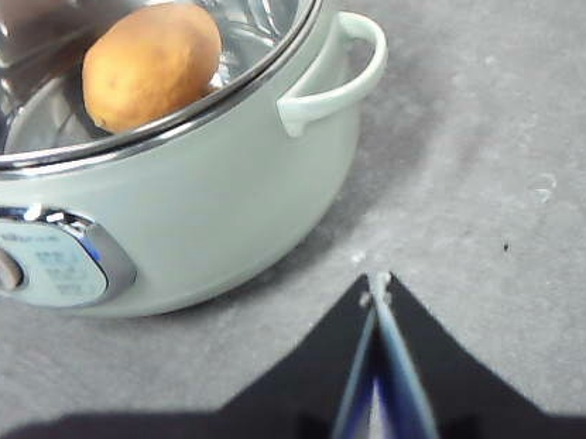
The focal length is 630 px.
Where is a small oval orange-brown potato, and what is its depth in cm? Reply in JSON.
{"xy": [150, 67], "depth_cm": 35.7}
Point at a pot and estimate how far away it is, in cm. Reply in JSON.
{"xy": [50, 211], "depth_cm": 26.7}
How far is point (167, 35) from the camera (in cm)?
36.5
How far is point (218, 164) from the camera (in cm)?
28.3
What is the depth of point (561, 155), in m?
0.41
